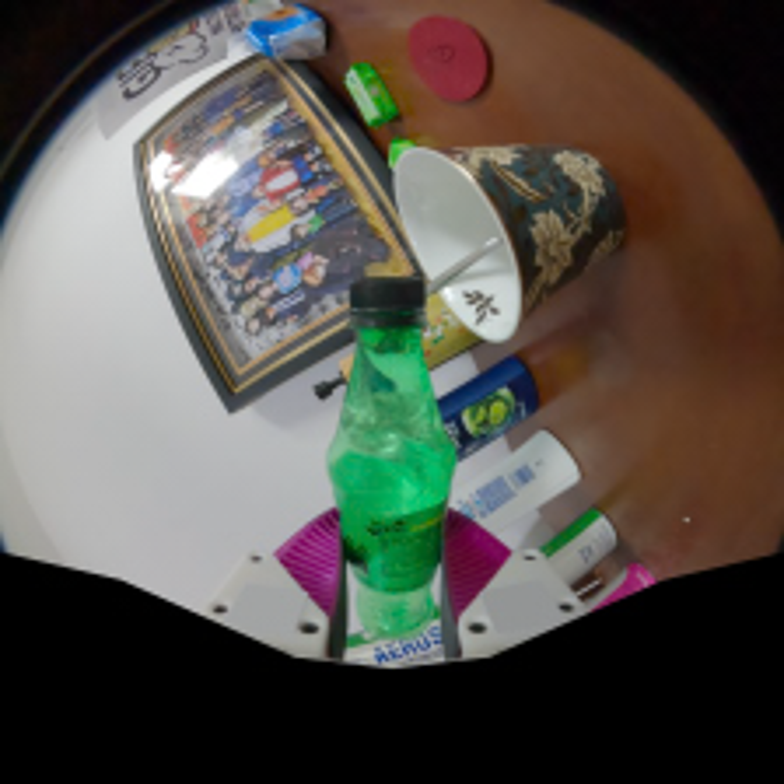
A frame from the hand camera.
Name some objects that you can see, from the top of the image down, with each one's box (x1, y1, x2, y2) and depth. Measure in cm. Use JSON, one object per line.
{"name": "framed group photo", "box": [136, 56, 420, 413], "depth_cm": 32.5}
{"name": "floral paper cup", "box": [396, 144, 626, 343], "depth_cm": 8.6}
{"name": "white tube", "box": [452, 430, 581, 532], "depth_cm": 29.8}
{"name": "green and white tube", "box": [542, 508, 616, 584], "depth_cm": 24.9}
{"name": "pink object", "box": [273, 508, 340, 620], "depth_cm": 10.1}
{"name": "pink object", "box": [444, 511, 511, 620], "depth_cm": 9.8}

